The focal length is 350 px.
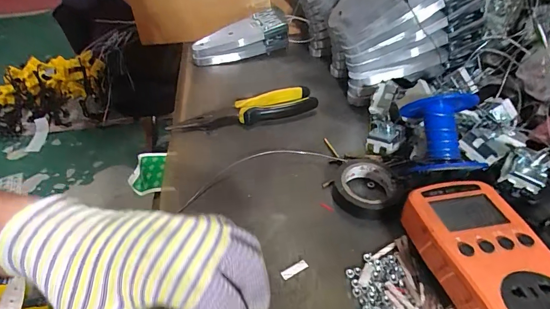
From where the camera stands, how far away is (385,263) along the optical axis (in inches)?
11.66

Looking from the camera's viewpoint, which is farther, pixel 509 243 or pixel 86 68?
pixel 86 68

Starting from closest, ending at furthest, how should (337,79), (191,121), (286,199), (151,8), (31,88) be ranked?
(286,199) < (191,121) < (337,79) < (151,8) < (31,88)

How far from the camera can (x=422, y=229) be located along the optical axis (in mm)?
254

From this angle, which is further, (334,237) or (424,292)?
(334,237)

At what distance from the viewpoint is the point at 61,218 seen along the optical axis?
203 millimetres

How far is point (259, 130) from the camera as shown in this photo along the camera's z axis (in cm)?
44.1

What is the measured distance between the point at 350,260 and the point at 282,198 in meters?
0.09

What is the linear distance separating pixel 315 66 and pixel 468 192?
1.172 feet

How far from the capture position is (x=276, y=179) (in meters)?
0.37

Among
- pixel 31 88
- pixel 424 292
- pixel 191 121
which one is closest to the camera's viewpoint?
pixel 424 292

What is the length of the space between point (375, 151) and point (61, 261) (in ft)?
1.05

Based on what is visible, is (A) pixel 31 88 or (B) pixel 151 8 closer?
(B) pixel 151 8

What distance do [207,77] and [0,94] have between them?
162.5 cm

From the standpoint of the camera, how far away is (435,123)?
1.052 ft

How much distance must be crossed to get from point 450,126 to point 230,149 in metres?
0.23

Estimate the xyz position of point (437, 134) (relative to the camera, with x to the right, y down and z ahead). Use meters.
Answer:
(0.144, -0.018, 0.321)

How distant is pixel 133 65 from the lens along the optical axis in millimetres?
1035

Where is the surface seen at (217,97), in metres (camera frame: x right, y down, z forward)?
(-0.105, -0.103, 0.630)

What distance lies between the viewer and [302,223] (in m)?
0.33

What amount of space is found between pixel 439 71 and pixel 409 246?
26.4 cm

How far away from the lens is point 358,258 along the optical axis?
301 mm

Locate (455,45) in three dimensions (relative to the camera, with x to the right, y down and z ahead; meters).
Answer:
(0.221, -0.135, 0.446)
